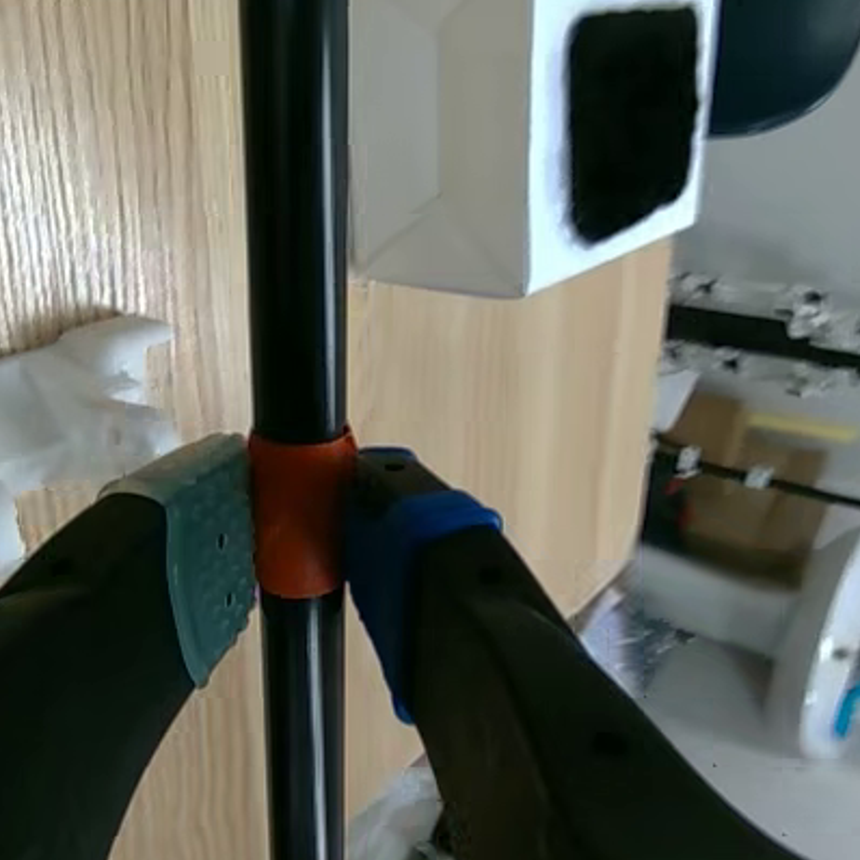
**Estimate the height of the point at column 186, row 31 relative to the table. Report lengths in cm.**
0.0 centimetres.

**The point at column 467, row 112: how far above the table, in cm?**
5.3 centimetres.

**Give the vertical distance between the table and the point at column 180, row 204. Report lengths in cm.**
0.0 centimetres.

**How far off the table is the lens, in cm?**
22.8 centimetres.

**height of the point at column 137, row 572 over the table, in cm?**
16.3 centimetres.

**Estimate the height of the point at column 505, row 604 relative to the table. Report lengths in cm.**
19.3 centimetres.

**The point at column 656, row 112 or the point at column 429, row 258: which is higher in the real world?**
The point at column 656, row 112.

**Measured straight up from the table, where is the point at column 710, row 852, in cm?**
21.8 centimetres.

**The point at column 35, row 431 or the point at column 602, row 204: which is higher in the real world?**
The point at column 602, row 204.

